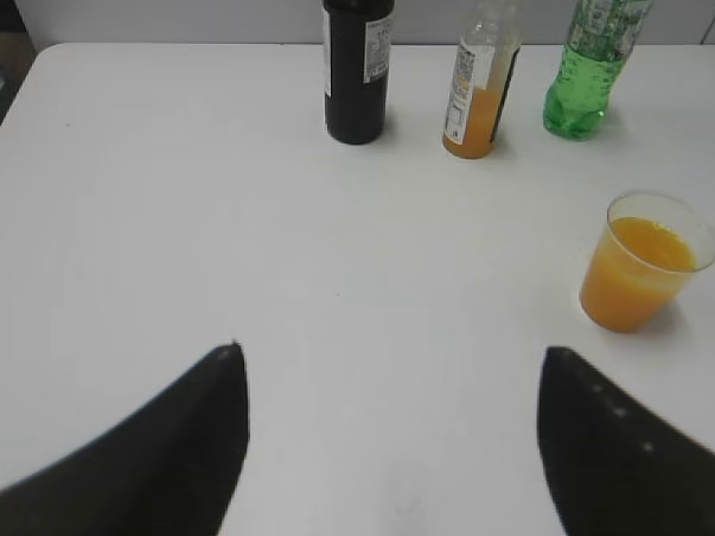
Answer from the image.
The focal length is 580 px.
The straight-line distance between the gripper tips and the NFC orange juice located at (642, 263) is 0.311 m.
